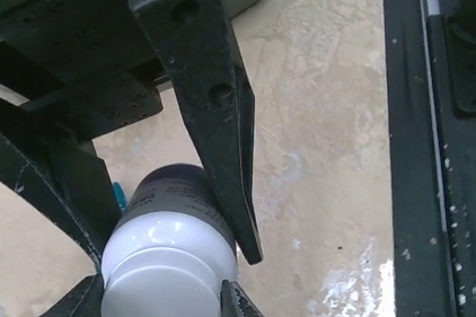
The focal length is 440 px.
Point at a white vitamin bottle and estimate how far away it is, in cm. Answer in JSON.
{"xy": [170, 254], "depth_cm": 13.9}
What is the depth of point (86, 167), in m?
0.191
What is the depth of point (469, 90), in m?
0.366
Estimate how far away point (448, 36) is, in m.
0.399
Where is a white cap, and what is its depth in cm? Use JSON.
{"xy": [160, 302], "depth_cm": 13.7}
